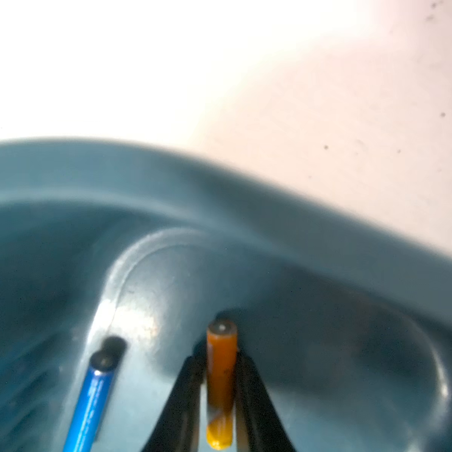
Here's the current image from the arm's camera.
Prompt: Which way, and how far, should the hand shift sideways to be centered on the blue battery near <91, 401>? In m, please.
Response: left by 0.043

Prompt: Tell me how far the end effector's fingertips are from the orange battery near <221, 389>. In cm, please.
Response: 0.9

